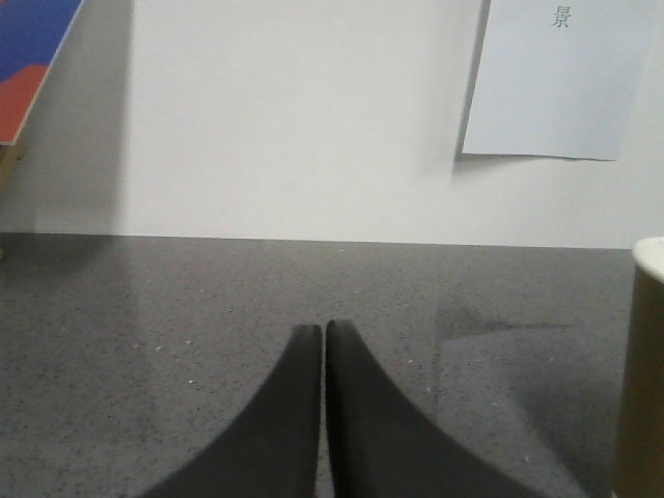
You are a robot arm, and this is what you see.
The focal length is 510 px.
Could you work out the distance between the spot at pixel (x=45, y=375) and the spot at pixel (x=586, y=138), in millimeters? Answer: 603
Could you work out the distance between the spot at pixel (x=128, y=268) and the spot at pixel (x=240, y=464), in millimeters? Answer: 483
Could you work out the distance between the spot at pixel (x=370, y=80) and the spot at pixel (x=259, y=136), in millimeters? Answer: 145
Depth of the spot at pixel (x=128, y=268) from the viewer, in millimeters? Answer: 512
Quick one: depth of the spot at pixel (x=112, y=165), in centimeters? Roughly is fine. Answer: 61
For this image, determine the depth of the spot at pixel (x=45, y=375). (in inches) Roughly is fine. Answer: 13
